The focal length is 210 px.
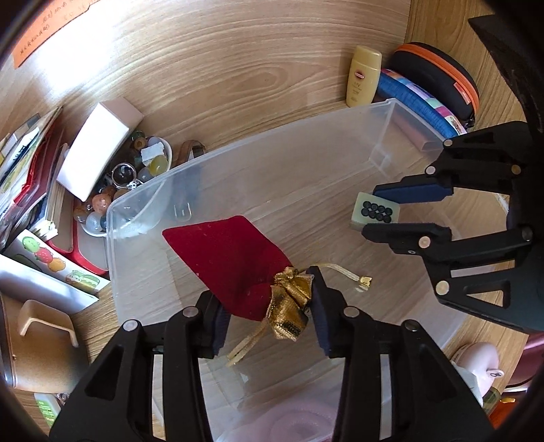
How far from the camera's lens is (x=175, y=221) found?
16.4 cm

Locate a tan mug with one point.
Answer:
(37, 340)

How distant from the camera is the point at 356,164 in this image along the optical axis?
0.206 m

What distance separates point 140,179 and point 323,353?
0.189 m

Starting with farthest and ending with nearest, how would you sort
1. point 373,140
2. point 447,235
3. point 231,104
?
point 231,104
point 373,140
point 447,235

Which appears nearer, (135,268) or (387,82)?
(135,268)

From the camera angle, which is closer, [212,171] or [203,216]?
[212,171]

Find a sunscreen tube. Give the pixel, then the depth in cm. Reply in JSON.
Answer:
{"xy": [362, 77], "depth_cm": 21.4}

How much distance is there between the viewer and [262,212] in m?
0.183

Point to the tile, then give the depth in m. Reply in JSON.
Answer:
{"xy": [375, 213], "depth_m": 0.132}

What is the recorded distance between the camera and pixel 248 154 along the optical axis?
13.2cm

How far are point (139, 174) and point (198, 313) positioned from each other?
121 millimetres

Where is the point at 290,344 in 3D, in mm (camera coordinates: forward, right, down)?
(131, 14, 89)

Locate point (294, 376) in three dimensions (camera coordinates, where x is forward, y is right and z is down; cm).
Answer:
(11.8, 1.7, 11.1)

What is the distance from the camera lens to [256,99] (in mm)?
221

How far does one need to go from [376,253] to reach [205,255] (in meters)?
0.137

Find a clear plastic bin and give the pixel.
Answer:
(237, 151)

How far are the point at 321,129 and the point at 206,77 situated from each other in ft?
0.434

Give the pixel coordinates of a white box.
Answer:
(98,146)

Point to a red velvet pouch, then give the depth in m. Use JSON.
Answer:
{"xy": [234, 255], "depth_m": 0.114}

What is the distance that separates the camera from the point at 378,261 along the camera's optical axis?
157 mm

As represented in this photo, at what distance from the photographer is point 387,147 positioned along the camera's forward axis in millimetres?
190

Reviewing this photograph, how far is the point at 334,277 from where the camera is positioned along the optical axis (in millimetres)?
153
